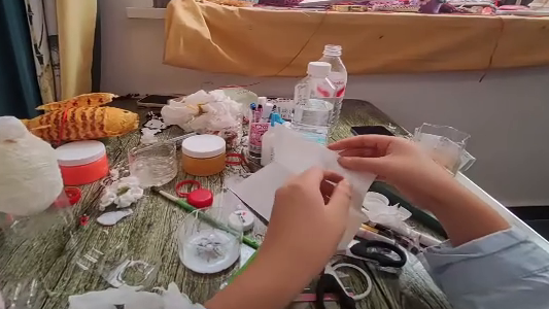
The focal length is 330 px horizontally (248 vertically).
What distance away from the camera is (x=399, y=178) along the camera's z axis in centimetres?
34.5

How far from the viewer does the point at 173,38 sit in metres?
0.603

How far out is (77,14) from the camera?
53.3 cm

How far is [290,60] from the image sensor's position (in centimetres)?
72.4

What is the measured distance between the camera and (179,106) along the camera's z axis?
0.567m

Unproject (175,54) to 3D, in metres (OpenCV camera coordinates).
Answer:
(-0.204, -0.266, 0.620)

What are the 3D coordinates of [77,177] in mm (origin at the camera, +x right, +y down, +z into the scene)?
(-276, 41, 478)

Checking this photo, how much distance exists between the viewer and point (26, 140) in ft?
1.079

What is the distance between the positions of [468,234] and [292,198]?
0.521 ft

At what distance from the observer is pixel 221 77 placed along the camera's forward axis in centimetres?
79.2

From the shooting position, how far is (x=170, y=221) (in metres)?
0.438

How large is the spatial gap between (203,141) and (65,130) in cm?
20.7

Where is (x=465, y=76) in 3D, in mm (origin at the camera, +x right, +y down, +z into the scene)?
(551, -296, 933)

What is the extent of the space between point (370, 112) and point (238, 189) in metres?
0.490

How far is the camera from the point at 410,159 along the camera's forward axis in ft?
1.134

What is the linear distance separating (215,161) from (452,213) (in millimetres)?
325

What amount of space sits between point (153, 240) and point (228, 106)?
282mm
